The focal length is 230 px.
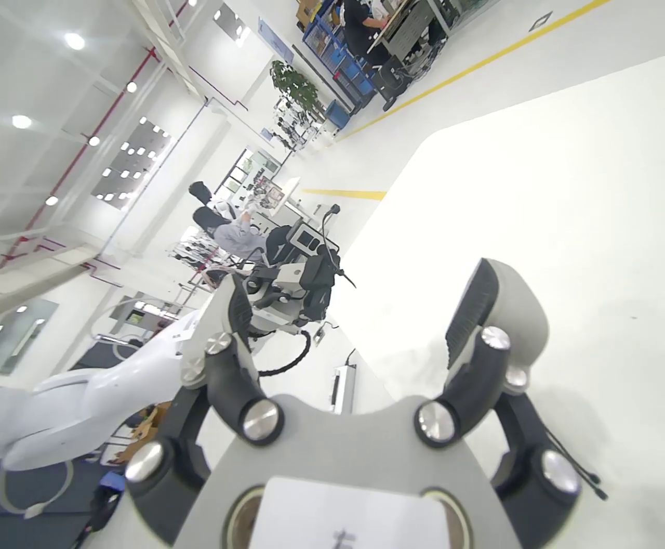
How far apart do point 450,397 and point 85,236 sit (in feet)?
26.055

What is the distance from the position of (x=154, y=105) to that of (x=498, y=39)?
652.9 centimetres

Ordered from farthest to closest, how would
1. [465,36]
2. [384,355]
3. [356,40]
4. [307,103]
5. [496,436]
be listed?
[307,103]
[356,40]
[465,36]
[384,355]
[496,436]

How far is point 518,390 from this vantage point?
71mm

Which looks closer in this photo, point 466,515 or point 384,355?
point 466,515

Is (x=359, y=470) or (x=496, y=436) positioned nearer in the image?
(x=359, y=470)

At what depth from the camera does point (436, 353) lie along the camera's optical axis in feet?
1.063

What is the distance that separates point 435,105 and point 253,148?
4.817 m

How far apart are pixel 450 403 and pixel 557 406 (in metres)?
0.240

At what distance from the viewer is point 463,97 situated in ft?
6.883

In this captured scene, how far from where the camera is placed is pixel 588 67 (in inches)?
50.19

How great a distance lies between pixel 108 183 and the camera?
5.132m

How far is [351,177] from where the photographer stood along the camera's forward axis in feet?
10.469

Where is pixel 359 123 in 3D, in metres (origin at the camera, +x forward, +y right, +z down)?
(4.351, 0.125, -2.514)

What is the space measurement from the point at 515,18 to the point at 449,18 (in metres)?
1.613

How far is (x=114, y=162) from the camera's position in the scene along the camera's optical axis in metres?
5.071

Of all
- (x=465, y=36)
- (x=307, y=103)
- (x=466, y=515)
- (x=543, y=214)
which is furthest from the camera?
(x=307, y=103)

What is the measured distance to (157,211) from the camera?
538.8 centimetres

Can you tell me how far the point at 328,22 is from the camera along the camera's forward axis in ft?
12.363

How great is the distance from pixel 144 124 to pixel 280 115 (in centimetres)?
298.8

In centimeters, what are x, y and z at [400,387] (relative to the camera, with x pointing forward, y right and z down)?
(33.4, 7.0, 18.9)

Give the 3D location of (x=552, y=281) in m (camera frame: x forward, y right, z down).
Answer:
(0.269, 0.232, 0.029)

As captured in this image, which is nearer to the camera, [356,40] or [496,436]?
[496,436]
